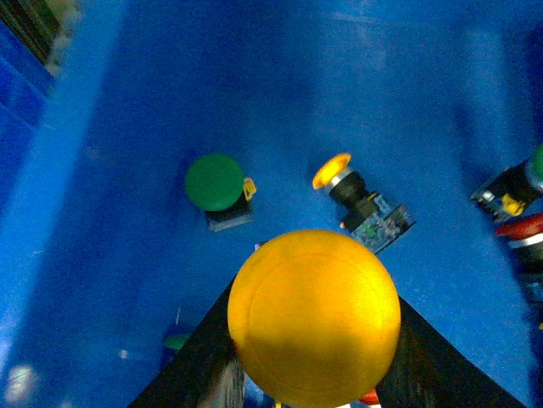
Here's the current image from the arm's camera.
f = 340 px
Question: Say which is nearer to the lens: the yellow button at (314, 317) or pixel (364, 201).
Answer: the yellow button at (314, 317)

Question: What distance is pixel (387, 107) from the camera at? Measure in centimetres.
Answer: 32.1 cm

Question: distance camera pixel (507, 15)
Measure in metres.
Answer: 0.329 m

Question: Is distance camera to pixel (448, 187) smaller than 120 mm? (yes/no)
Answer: no

